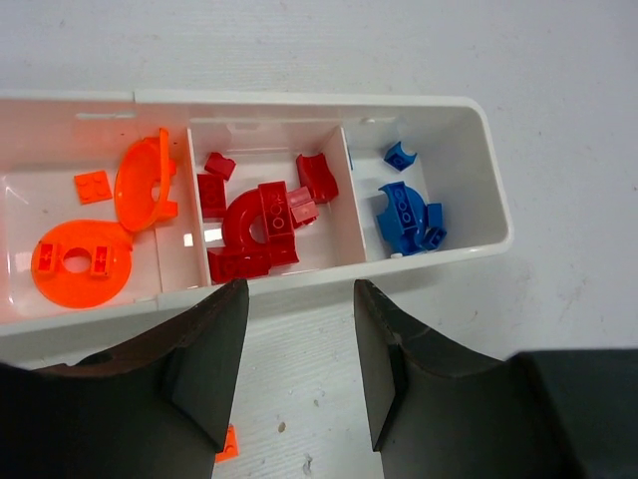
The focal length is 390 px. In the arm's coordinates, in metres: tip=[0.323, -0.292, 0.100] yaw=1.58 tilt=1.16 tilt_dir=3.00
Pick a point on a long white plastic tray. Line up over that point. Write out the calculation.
Long white plastic tray: pixel (58, 135)
Going straight down, the gripper lands at: (260, 307)
Offset right in the picture ≈ -0.108 m
Offset up in the picture ≈ 0.077 m
Picture right, in the arm's axes = (cos(yaw), sin(yaw)) = (cos(1.58), sin(1.58)) = (-0.009, 1.000)
Picture up, in the arm's axes = (-sin(yaw), cos(yaw)) = (-1.000, -0.009)
Move = offset right * picture right + offset up * picture up = -0.108 * (-0.009, 1.000) + 0.077 * (-1.000, -0.009) = (-0.076, -0.109) m
Target = tip + move = (0.323, -0.292) + (-0.076, -0.109) = (0.247, -0.401) m
Distance to move = sqrt((-0.076)^2 + (-0.109)^2) = 0.133 m
Lined up to begin with (within 0.02 m)? 0.133 >= 0.02, so no
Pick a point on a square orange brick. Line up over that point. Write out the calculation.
Square orange brick: pixel (92, 185)
Going straight down, the gripper lands at: (260, 307)
Offset right in the picture ≈ -0.097 m
Offset up in the picture ≈ 0.064 m
Picture right, in the arm's axes = (cos(yaw), sin(yaw)) = (cos(1.58), sin(1.58)) = (-0.009, 1.000)
Picture up, in the arm's axes = (-sin(yaw), cos(yaw)) = (-1.000, -0.009)
Move = offset right * picture right + offset up * picture up = -0.097 * (-0.009, 1.000) + 0.064 * (-1.000, -0.009) = (-0.063, -0.098) m
Target = tip + move = (0.323, -0.292) + (-0.063, -0.098) = (0.260, -0.390) m
Distance to move = sqrt((-0.063)^2 + (-0.098)^2) = 0.117 m
Lined up to begin with (within 0.02 m)? 0.117 >= 0.02, so no
